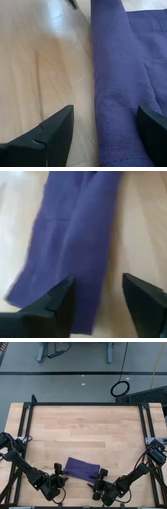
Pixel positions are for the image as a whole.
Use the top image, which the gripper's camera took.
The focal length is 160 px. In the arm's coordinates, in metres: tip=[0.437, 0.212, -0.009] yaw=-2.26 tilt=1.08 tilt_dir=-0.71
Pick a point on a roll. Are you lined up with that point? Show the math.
Roll: pixel (113, 88)
Where the gripper would land if lowered straight down: (107, 110)
Gap right in the picture ≈ 0.006 m
Gap up in the picture ≈ 0.018 m
Picture right, in the arm's axes = (cos(yaw), sin(yaw)) = (cos(-2.26), sin(-2.26)) = (-0.636, -0.772)
Picture up, in the arm's axes = (-sin(yaw), cos(yaw)) = (0.772, -0.636)
Move = gap right · picture right + gap up · picture up = 0.006 · (-0.636, -0.772) + 0.018 · (0.772, -0.636) = (0.010, -0.016) m
Target = tip + move = (0.437, 0.212) + (0.010, -0.016) = (0.447, 0.196) m
Distance to move = √(0.010² + (-0.016)²) = 0.019 m
Lined up (within 0.02 m)? 0.019 < 0.02, so yes
